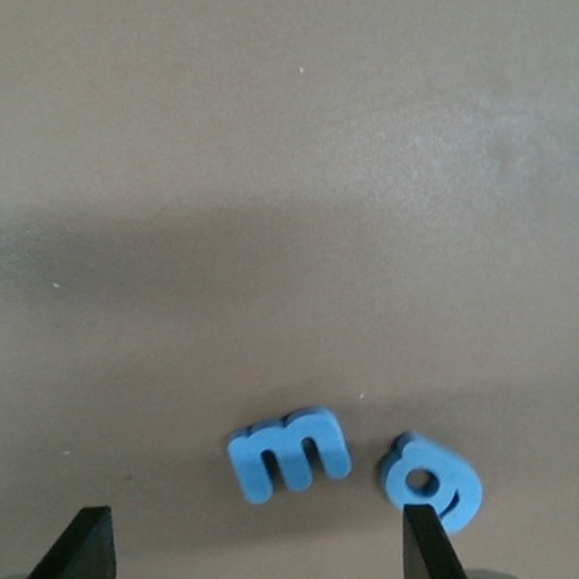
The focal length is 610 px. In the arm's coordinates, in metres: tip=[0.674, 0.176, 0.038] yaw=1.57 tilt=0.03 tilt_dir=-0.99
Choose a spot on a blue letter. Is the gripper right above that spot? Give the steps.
Blue letter: at (316, 424)
Where the gripper would land: (266, 470)
Gap right in the image: about 0.017 m
Gap up in the image: about 0.016 m
Image right, in the arm's axes = (cos(yaw), sin(yaw)) = (cos(1.57), sin(1.57)) = (0.001, 1.000)
Image up, in the arm's axes = (-sin(yaw), cos(yaw)) = (-1.000, 0.001)
Move = gap right * image right + gap up * image up = 0.017 * (0.001, 1.000) + 0.016 * (-1.000, 0.001) = (-0.016, 0.017) m
Target = tip + move = (0.674, 0.176) + (-0.016, 0.017) = (0.658, 0.193) m
Distance to move = sqrt((-0.016)^2 + 0.017^2) = 0.023 m
Lined up (within 0.02 m)? 0.023 >= 0.02, so no
